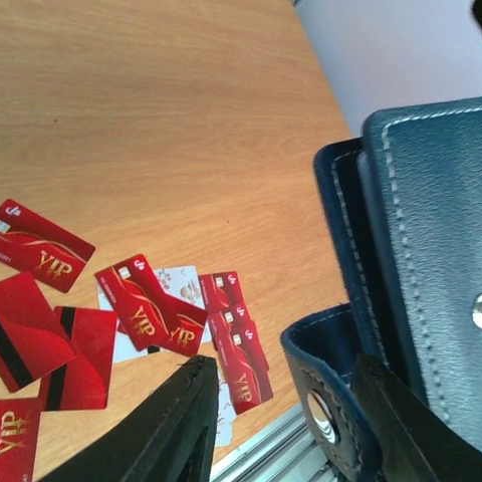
If the box drawn around the red VIP card at pixel (9, 315) is expanded until it covers the wallet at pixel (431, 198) too, which vertical edge of the box stays where it was, the right or left one?
=> Left
If a printed copy of the photo were rotated by 180 degrees once, where would the wallet be, right or left?
=> Left
Which of the wallet or the red VIP card at pixel (9, 315) could the wrist camera touch with a shorter straight move?
=> The wallet
Looking from the bottom of the picture upward, is the red VIP card at pixel (9, 315) seen later than the wallet?
=> No
Would someone who claims the red VIP card at pixel (9, 315) lies left of the image centre be mistaken?
=> No
Suppose you trimmed away the right half of the picture. Would most of the red credit card at pixel (16, 236) remain?
=> Yes
